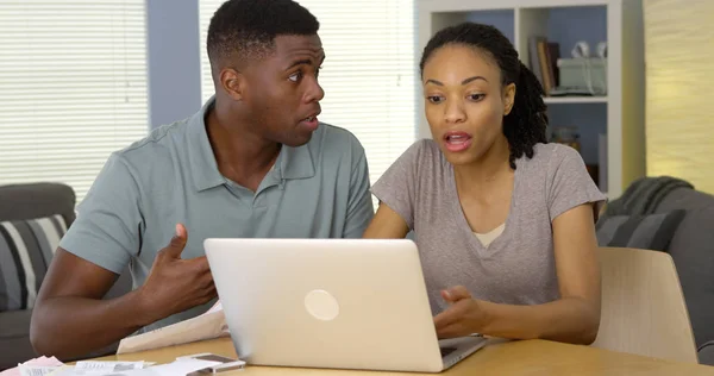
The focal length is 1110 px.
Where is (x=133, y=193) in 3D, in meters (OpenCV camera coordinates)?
(-0.44, 0.01, 2.21)

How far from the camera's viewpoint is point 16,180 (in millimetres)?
5359

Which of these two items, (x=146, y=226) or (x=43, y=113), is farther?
(x=43, y=113)

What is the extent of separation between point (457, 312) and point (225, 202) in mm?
724

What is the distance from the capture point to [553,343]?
5.85 ft

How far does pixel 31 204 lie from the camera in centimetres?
461

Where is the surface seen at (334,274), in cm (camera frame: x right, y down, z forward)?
(-3, 12, 158)

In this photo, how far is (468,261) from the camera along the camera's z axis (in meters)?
2.17

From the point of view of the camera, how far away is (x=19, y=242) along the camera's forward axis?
4324mm

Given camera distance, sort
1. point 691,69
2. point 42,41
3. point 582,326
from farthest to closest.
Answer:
1. point 42,41
2. point 691,69
3. point 582,326

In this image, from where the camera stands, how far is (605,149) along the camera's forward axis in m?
4.64

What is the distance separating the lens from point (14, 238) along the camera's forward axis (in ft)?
14.2

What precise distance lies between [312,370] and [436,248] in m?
0.60

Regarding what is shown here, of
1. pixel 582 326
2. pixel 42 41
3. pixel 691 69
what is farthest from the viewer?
pixel 42 41

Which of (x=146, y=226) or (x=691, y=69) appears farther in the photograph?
(x=691, y=69)

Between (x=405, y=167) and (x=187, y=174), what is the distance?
447 mm

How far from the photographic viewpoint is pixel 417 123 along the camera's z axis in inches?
230

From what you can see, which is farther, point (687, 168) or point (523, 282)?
point (687, 168)

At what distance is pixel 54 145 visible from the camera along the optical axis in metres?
5.45

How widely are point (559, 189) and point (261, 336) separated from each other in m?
0.70

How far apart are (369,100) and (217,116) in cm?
347

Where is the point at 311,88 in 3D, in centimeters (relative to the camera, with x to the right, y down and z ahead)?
(-9, -20, 226)

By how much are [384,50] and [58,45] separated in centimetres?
165
